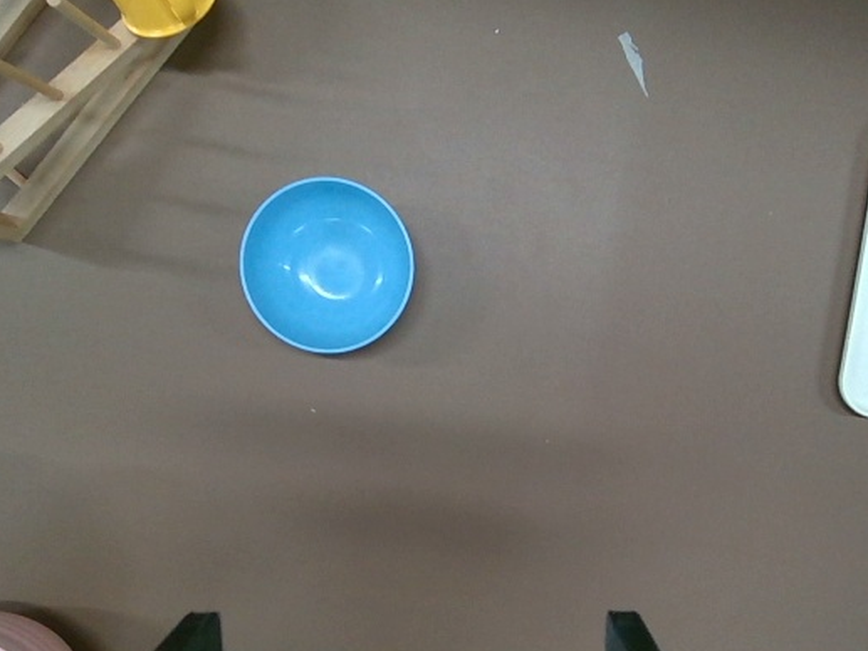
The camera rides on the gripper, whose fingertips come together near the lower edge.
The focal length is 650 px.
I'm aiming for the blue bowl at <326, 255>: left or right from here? Left.
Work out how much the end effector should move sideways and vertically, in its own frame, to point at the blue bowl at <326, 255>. Left 9.9 centimeters / up 13.2 centimeters.
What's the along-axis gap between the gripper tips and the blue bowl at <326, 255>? Around 38.8 centimeters.
